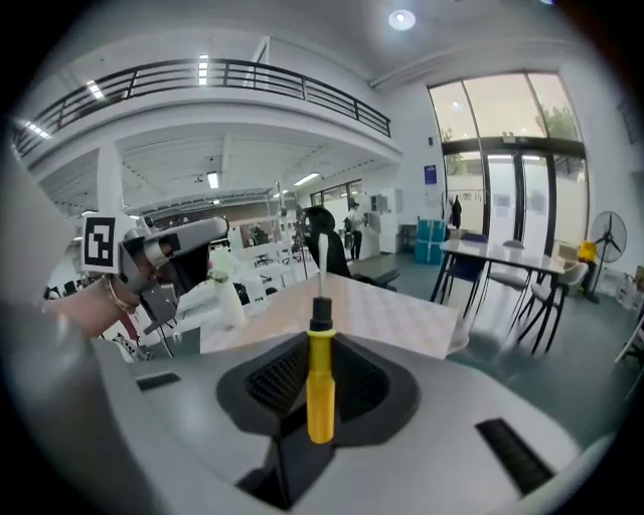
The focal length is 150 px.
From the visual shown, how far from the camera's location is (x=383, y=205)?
3776 mm

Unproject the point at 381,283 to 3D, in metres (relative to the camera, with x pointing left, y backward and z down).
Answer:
(-0.367, -0.948, 0.155)

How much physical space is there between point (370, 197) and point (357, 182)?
1303mm

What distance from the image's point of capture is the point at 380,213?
385.7 cm

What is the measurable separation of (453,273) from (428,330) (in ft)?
5.038

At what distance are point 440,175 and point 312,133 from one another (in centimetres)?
300.2

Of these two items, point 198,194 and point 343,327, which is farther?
point 198,194

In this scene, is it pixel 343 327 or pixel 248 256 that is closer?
pixel 343 327

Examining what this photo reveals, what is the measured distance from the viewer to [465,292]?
1.883 m

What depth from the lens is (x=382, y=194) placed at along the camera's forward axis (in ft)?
12.184

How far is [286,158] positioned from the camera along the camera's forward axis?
10.386 feet

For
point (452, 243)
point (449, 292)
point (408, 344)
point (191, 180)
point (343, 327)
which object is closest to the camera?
point (408, 344)

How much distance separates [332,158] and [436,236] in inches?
124.08

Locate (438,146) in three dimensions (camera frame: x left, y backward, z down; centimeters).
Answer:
(-262.2, -255.5, -263.6)

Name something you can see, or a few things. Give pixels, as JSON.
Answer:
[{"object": "screwdriver", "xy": [319, 388]}]

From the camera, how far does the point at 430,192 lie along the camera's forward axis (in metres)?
3.080

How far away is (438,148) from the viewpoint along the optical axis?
2.575 metres

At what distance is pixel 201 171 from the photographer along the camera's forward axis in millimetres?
2603
